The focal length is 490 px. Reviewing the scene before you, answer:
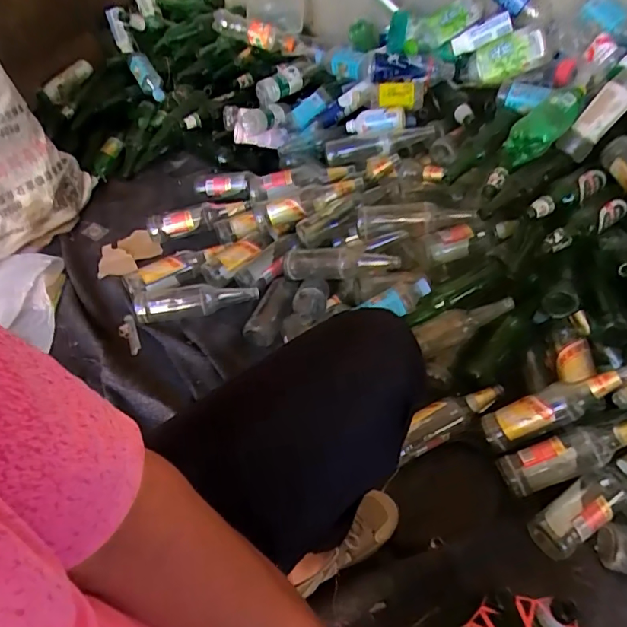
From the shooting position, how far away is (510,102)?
1099 millimetres

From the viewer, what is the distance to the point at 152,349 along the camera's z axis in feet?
3.320

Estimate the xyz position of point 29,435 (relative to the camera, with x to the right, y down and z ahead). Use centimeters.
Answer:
(-13.4, 5.7, 23.0)

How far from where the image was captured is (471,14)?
120.4 centimetres

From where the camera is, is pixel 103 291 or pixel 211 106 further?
pixel 211 106

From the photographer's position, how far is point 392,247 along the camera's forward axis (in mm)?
1087

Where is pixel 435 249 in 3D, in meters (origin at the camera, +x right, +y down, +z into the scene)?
(0.253, -0.133, 1.014)

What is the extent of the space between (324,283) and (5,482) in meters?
0.869

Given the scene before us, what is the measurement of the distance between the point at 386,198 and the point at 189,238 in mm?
489

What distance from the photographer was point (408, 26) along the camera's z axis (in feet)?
4.110

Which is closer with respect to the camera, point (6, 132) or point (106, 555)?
point (106, 555)

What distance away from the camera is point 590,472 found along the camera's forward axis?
80.6cm

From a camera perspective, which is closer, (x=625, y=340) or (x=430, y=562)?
(x=430, y=562)

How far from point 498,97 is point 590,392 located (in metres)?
0.684

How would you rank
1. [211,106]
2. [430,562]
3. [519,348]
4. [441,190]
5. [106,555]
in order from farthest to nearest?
[211,106] → [441,190] → [519,348] → [430,562] → [106,555]

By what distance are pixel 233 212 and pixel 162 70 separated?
69.8 cm

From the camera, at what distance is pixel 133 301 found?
41.75 inches

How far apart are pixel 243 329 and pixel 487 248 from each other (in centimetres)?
54.3

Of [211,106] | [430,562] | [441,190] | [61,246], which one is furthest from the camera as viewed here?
[211,106]

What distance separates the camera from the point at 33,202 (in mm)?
1133

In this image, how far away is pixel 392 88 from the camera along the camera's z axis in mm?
1183

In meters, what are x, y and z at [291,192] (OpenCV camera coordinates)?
(-0.052, -0.280, 1.137)

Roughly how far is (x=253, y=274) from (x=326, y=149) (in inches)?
14.49
